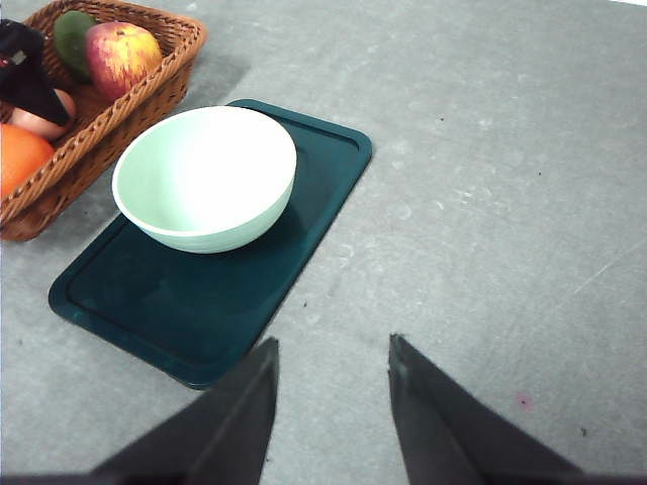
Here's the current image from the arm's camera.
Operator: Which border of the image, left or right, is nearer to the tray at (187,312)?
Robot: left
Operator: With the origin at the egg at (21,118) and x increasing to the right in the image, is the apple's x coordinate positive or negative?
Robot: positive
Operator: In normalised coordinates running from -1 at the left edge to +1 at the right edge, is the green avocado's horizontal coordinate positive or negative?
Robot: negative
